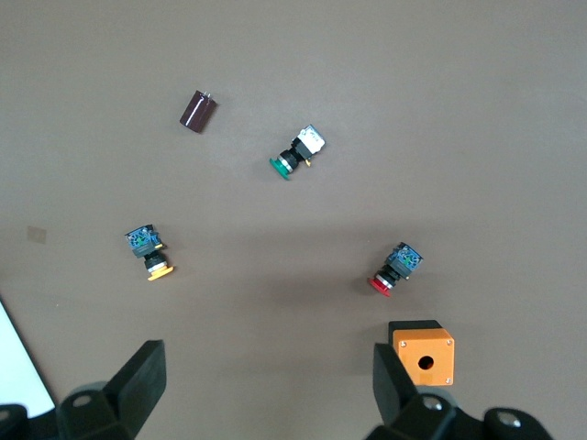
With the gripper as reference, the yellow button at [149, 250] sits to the left.
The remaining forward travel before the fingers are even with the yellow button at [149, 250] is 352 mm.
